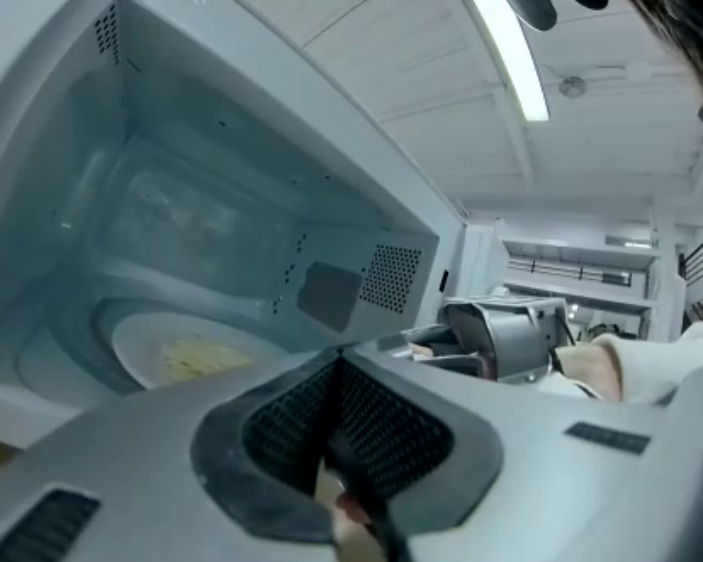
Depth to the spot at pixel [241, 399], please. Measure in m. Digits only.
0.073
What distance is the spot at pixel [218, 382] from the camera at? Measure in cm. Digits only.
7.9
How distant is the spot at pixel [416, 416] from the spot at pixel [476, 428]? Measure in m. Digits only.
0.018
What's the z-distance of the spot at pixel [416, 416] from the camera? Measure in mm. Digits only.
73
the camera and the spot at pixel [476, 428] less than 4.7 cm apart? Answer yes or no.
no
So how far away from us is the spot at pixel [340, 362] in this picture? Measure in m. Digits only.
0.106
